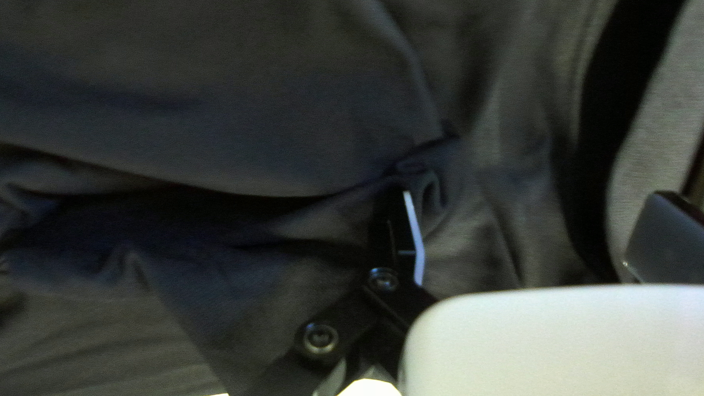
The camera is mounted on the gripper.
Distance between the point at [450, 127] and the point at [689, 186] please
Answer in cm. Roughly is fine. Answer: 10 cm
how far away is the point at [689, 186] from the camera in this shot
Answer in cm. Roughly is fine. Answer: 15 cm
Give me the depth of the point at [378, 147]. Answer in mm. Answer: 140 mm
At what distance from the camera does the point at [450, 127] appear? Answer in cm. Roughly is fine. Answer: 14 cm
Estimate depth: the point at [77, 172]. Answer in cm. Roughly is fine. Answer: 14 cm
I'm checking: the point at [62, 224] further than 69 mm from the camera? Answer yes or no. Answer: yes
